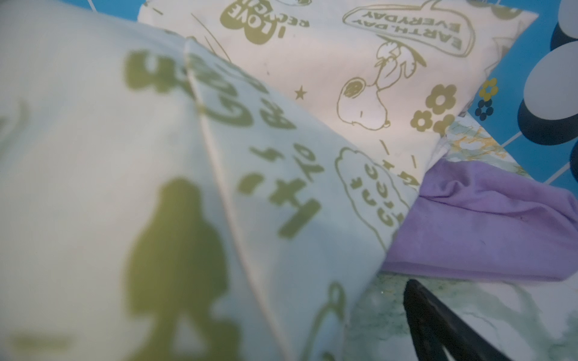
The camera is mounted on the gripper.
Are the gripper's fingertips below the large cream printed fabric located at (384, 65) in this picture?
Yes
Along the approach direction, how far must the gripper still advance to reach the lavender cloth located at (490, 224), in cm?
About 5.4cm
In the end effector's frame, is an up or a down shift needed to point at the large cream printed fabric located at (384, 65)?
Up
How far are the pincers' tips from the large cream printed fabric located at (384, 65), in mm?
About 126mm
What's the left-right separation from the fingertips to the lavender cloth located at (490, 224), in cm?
Right 13.9cm
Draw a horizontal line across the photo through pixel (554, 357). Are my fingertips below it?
No
